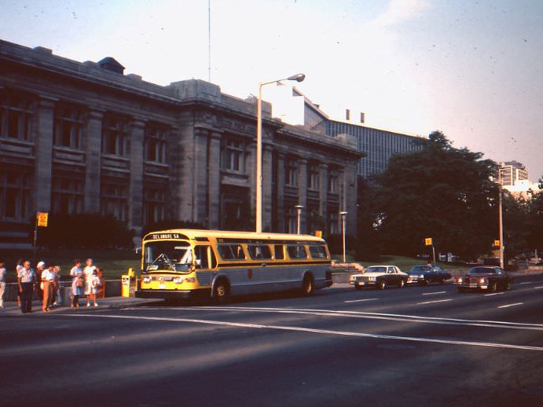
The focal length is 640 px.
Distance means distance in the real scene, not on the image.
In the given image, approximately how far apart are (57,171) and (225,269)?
23.2 meters

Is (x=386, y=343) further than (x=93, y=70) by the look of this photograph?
No

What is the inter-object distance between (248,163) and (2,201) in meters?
24.6

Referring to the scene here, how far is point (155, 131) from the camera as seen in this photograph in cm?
5266

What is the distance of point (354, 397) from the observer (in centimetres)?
817

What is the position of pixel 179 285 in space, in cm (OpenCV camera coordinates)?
(-341, 305, 2353)

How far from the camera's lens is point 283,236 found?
30.0m

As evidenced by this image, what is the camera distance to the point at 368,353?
1190 cm

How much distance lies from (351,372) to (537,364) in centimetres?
350

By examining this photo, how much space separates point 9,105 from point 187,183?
16.1 m

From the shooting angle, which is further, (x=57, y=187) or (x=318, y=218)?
(x=318, y=218)

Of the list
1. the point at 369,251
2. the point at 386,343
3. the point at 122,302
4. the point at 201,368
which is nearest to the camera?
the point at 201,368

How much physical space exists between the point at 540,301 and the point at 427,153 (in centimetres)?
4946

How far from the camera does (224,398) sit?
7.89m

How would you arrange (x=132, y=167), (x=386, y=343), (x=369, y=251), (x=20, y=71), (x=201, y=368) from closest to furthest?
(x=201, y=368) → (x=386, y=343) → (x=20, y=71) → (x=132, y=167) → (x=369, y=251)

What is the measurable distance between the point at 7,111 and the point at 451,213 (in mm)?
49182

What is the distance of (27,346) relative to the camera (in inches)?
475

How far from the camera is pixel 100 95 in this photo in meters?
46.9

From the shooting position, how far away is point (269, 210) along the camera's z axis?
61010mm

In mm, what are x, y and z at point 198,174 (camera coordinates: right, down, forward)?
(-6050, -2375, 52544)

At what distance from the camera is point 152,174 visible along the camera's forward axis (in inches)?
2025

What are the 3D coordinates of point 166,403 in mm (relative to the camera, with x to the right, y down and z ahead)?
(-1257, 2387, 7570)

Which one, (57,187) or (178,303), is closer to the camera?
(178,303)
